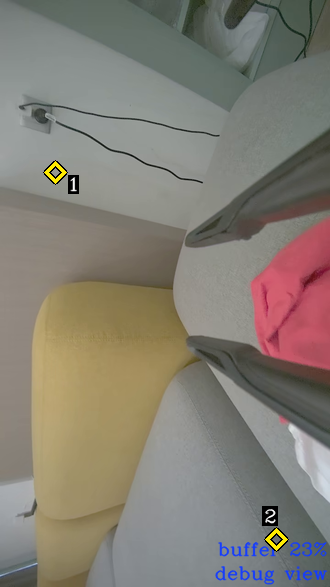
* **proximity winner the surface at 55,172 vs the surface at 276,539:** surface at 276,539
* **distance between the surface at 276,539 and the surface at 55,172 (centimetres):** 113
